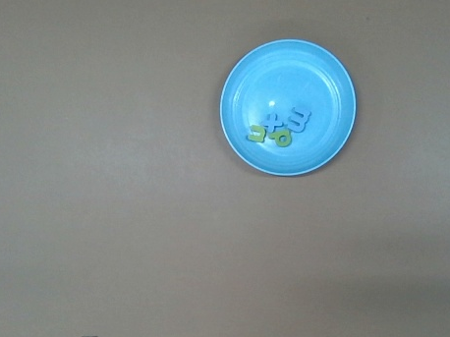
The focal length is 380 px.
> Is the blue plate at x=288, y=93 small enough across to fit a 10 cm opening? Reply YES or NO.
NO
